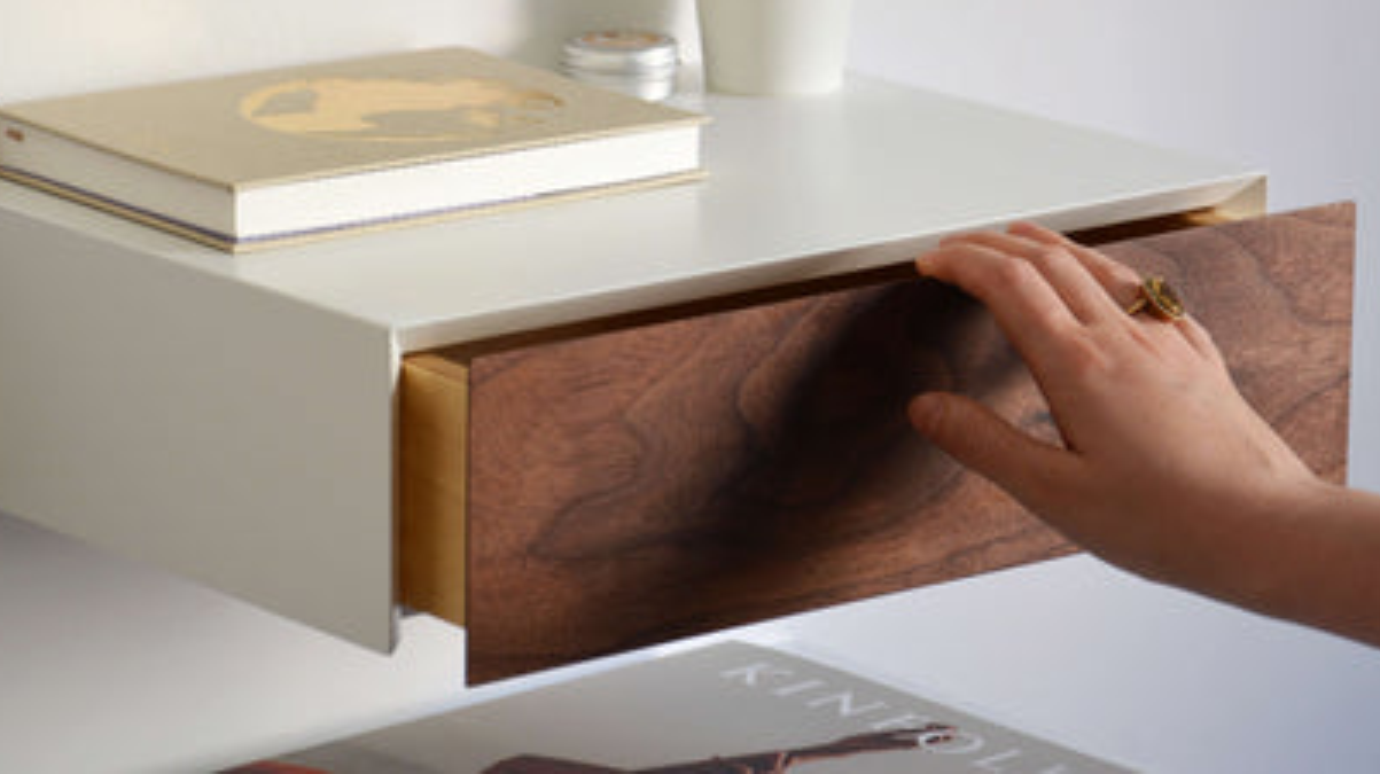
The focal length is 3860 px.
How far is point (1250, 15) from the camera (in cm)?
175.7
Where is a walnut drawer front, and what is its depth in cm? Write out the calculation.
Position in the image: (786, 445)
Edge pixels: (400, 541), (1350, 307)
Apparent size = sqrt((1350 - 400)^2 + (541 - 307)^2) = 978 px
Real size: about 29.7 cm
Distance from the camera = focal length * real size / apparent size = 3860 * 29.7 / 978 = 117.2 cm
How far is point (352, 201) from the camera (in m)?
1.211
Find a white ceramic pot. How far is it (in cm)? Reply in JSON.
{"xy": [776, 5], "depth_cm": 142.6}
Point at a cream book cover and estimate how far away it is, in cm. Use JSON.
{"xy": [338, 146], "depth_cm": 123.4}
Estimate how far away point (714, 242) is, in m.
1.220
